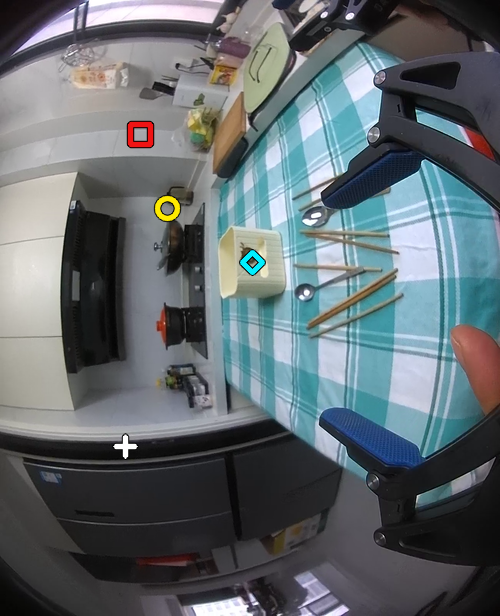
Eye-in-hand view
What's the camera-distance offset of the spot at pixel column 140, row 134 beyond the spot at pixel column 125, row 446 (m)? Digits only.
0.136
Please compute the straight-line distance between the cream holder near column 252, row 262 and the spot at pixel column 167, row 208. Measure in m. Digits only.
1.200
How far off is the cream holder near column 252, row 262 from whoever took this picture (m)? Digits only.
0.513
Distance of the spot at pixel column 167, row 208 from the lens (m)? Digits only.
1.399
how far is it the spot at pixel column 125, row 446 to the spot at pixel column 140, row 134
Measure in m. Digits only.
1.447
